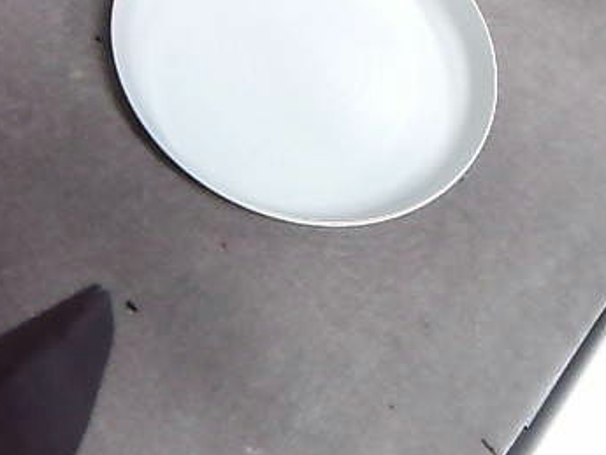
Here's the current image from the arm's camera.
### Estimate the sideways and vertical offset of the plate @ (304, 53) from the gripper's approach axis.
left: 53 mm / down: 40 mm

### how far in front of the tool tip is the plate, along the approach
274 mm

